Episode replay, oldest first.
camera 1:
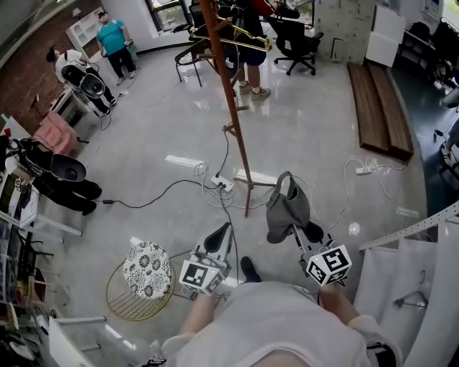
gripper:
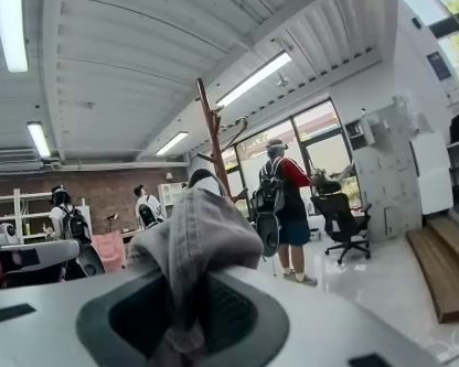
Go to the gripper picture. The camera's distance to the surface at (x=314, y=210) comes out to 3.5 m.
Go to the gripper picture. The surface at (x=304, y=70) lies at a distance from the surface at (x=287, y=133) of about 1.5 m.
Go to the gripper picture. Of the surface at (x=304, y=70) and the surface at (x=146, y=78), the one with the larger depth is the surface at (x=304, y=70).
